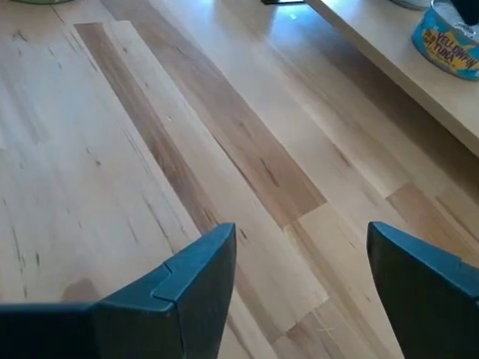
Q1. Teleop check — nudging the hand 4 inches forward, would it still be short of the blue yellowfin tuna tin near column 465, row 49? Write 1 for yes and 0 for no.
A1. 1

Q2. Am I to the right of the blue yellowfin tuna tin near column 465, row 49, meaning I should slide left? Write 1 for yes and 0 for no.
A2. 0

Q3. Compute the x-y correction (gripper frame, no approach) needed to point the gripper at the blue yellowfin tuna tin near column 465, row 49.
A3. 6.1 inches right, 2.5 inches up

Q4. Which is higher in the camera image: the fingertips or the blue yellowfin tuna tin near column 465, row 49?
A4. the blue yellowfin tuna tin near column 465, row 49

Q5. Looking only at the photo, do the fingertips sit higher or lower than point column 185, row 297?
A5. higher

